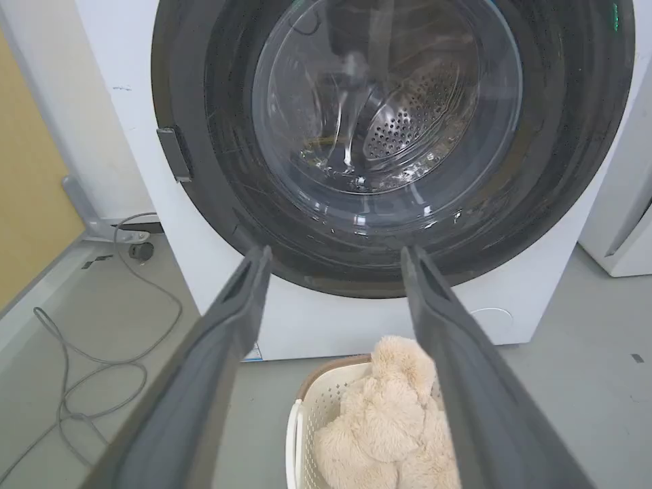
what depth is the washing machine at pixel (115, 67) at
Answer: 346 millimetres
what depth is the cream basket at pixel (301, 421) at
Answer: 452 millimetres
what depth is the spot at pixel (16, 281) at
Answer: 813 millimetres
